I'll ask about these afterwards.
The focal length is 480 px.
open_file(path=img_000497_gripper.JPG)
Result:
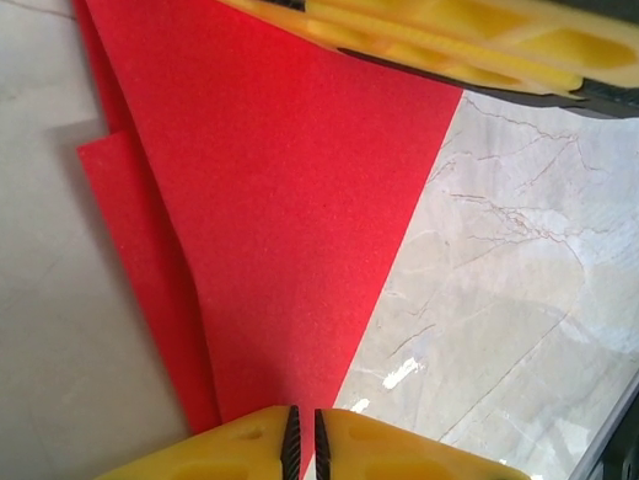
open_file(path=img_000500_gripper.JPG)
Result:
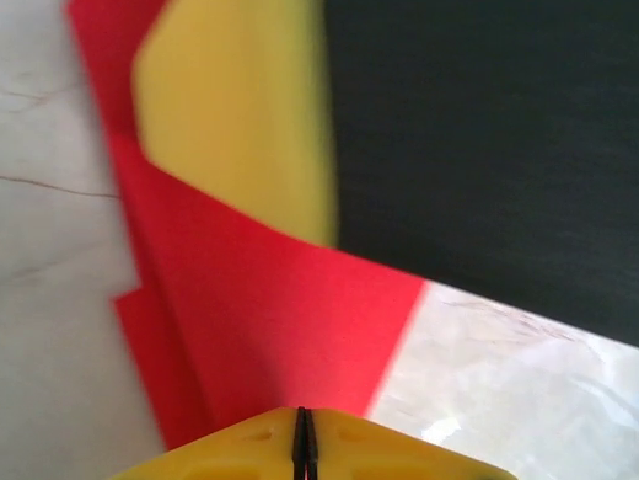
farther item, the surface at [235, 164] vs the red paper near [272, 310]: red paper near [272, 310]
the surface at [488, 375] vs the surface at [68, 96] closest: surface at [68, 96]
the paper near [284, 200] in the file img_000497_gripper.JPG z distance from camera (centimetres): 8.6
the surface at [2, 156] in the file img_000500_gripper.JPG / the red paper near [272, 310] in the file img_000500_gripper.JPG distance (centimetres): 5.5
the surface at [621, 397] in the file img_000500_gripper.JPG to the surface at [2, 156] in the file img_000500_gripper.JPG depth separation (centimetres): 15.2
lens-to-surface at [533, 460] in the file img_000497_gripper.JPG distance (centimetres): 19.6
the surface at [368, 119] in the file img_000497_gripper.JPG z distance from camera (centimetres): 9.8
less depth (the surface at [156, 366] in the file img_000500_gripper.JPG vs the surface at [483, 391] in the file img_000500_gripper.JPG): surface at [156, 366] in the file img_000500_gripper.JPG
